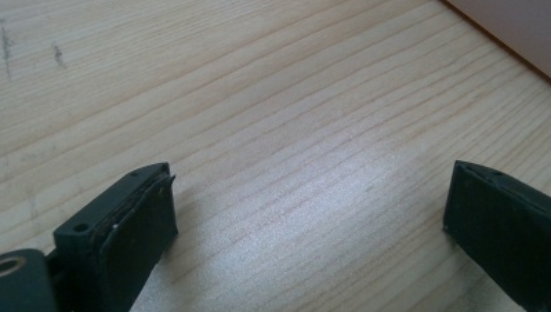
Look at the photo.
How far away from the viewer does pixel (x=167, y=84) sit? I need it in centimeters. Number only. 13.1
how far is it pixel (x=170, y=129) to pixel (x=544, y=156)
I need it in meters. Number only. 0.148
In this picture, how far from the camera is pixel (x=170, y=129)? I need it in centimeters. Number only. 12.2
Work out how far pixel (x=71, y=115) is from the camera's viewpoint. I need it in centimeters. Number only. 12.5
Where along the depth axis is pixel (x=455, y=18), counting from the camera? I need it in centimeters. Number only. 14.7
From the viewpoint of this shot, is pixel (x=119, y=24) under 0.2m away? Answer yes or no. yes
